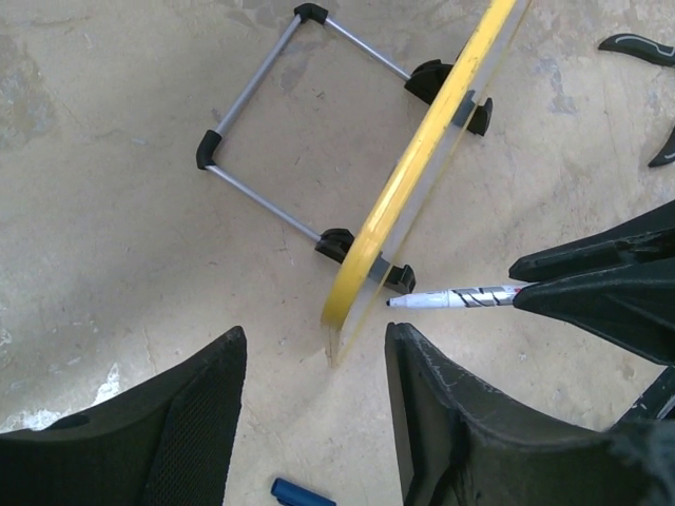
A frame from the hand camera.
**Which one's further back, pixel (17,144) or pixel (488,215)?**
That would be pixel (488,215).

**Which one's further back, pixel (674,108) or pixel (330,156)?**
That would be pixel (674,108).

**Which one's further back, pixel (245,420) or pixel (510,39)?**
That would be pixel (510,39).

